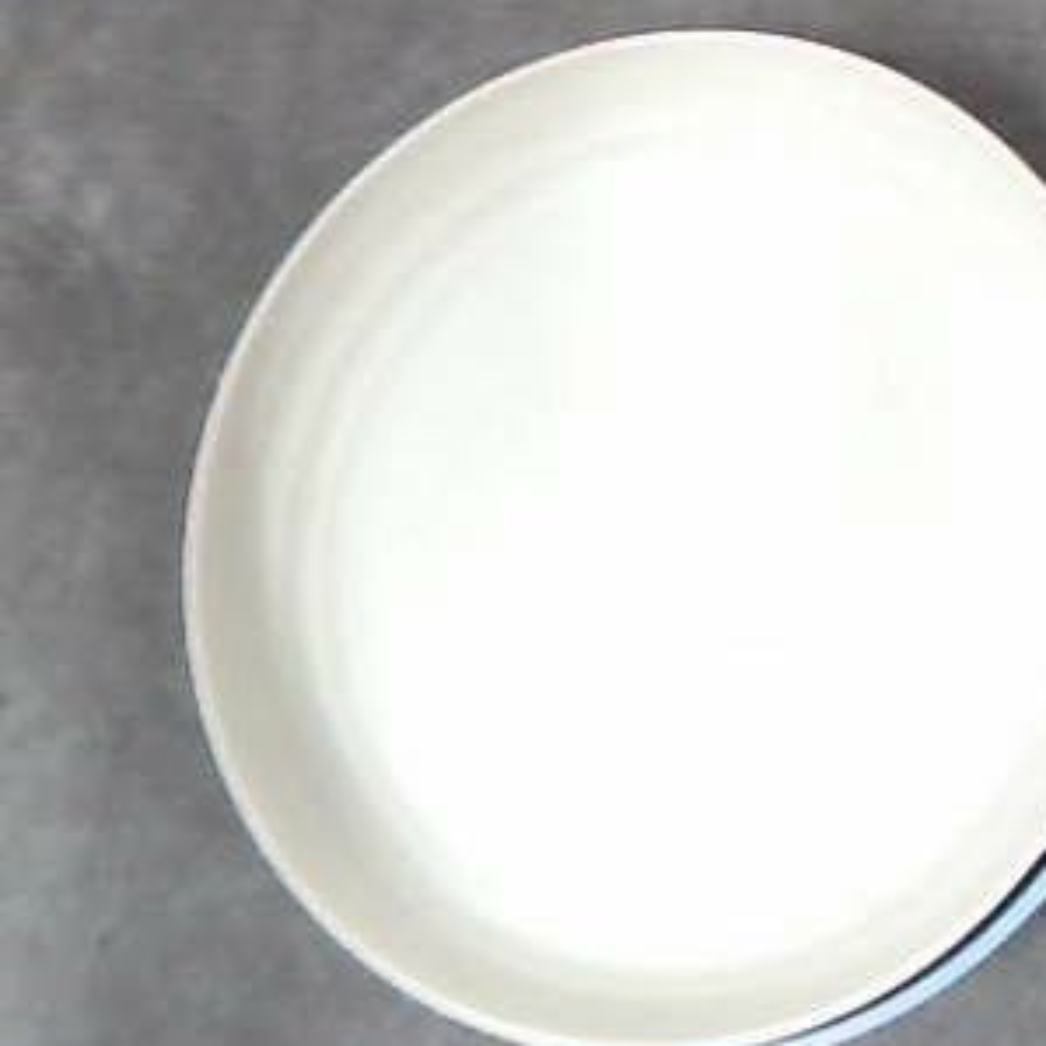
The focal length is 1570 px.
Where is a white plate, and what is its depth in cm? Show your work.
Location: (676, 554)
Endpoints: (388, 973), (960, 114)
Size in pixels = √((960 − 388)² + (973 − 114)²) = 1032 px
Physical size ≈ 20.3 cm
Distance = focal length × physical size ÷ size in pixels = 1570 × 20.3 ÷ 1032 = 30.9 cm
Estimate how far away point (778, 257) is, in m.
0.34
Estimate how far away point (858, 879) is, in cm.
31.5
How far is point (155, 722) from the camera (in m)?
0.40
